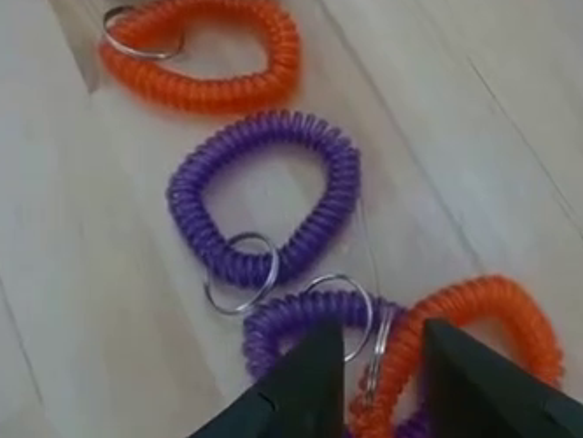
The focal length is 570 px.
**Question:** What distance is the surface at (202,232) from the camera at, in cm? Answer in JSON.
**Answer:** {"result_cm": 16.0}

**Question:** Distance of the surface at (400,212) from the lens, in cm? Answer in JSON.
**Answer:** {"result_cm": 15.9}

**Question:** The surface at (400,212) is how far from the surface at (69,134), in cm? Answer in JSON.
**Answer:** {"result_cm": 10.2}

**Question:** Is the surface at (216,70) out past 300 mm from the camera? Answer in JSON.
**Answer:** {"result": false}

